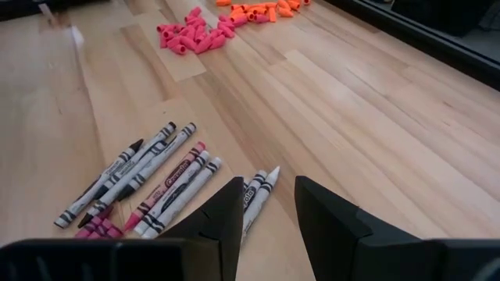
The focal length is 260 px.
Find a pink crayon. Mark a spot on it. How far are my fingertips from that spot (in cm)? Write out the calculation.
Where the fingertips would meet: at (272, 185), depth ≈ 10.9 cm
Pink crayon: at (148, 203), depth ≈ 19.1 cm
Ahead = object depth − fingertip depth = 19.1 − 10.9 = 8.2 cm
Right of the fingertips ≈ -8.5 cm
Down from the fingertips ≈ 2.8 cm
Straight-line distance = √(ahead² + right² + down²) = √(8.2² + (-8.5)² + 2.8²) = 12.1 cm
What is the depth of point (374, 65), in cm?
30.7
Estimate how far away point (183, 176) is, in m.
0.206
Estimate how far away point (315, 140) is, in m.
0.233
